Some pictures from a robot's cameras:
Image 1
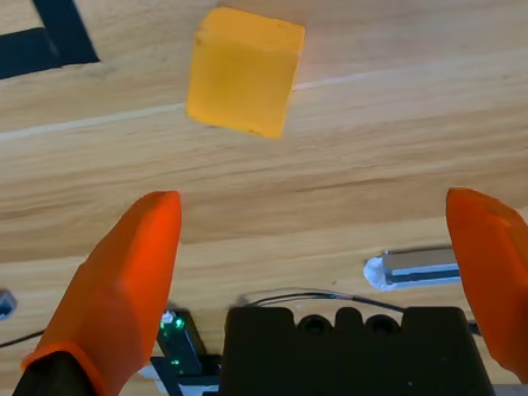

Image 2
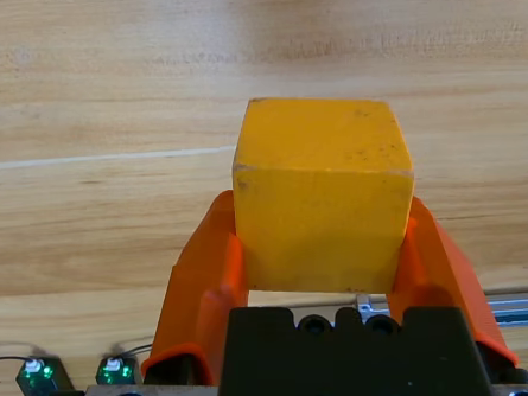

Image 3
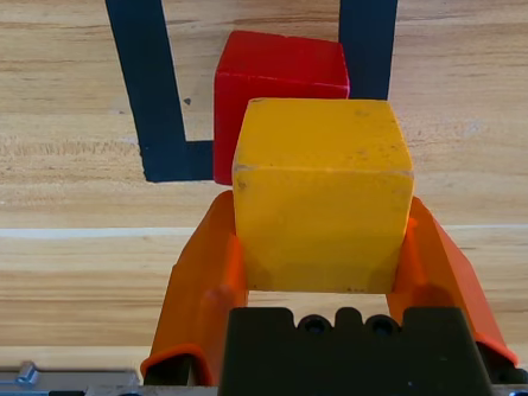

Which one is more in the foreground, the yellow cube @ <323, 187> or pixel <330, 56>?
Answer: The yellow cube @ <323, 187>
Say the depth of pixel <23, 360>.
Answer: About 29.8 cm
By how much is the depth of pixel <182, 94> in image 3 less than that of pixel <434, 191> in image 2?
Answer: 5.7 cm
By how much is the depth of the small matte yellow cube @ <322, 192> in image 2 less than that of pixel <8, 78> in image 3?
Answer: 7.4 cm
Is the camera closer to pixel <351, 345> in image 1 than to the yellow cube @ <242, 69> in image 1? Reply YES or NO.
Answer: YES
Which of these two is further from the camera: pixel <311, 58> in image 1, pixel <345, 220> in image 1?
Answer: Pixel <345, 220> in image 1
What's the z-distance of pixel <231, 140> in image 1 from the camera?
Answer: About 24.3 cm
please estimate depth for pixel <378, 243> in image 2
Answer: About 11.8 cm
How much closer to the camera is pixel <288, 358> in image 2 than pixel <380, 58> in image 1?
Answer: 13.3 cm
